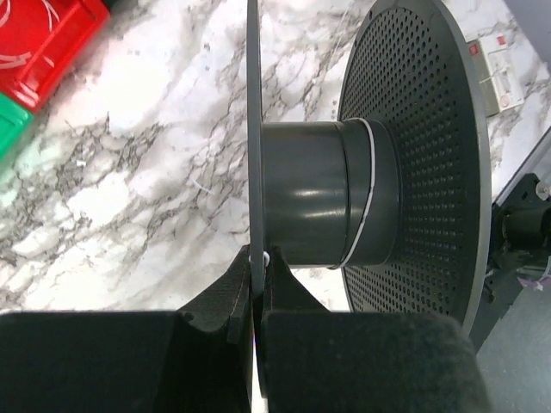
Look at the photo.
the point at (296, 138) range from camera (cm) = 16
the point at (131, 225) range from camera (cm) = 34
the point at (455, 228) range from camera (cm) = 12
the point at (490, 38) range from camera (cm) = 48
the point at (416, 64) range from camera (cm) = 14
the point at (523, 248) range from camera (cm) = 48
